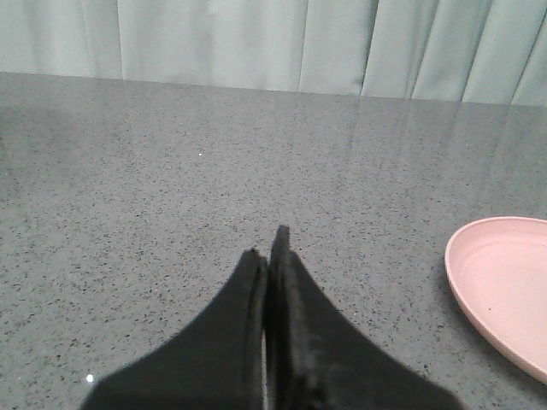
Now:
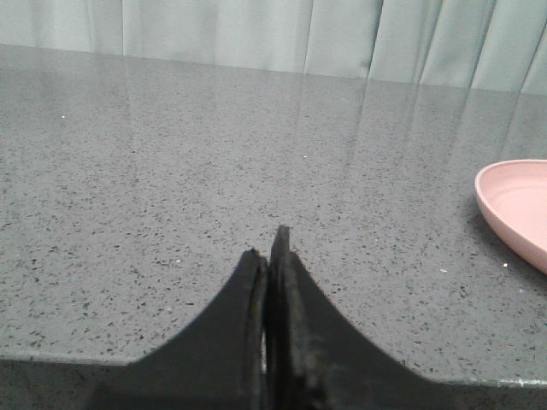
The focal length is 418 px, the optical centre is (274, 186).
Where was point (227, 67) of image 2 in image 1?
[224, 88]
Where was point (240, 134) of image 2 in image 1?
[236, 183]
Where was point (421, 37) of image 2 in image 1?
[413, 54]
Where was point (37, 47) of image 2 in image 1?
[38, 73]
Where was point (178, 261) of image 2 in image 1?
hidden
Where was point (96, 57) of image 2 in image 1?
[96, 84]
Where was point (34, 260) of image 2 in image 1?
[58, 356]
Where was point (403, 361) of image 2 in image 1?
out of view
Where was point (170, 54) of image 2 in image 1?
[168, 76]
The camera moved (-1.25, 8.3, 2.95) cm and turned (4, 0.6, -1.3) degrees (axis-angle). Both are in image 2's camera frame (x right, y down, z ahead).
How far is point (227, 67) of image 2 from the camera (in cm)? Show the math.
In image 1: (224, 88)
Lens distortion: small
With the camera's turn undone = (224, 88) rotated by (-4, -0.6, 1.3) degrees = (222, 117)
Disparity in y = 117 - 67 = 50 px
Pixels from centre = 117 - 186 = -69 px
Depth = (focal length · move down - pixels from centre · move ahead) / disparity = (418 · 8.3 - (-69) · 2.95) / 50 = (3469.4 - (-203.55)) / 50 = 3672.95 / 50 = 73.5 cm
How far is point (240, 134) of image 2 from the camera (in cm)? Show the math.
In image 1: (236, 183)
Lens distortion: small
With the camera's turn undone = (236, 183) rotated by (-4, -0.6, 1.3) degrees = (231, 211)
Disparity in y = 211 - 134 = 77 px
Pixels from centre = 211 - 186 = 25 px
Depth = (focal length · move down - pixels from centre · move ahead) / disparity = (418 · 8.3 - 25 · 2.95) / 77 = (3469.4 - 73.75) / 77 = 3395.65 / 77 = 44.1 cm
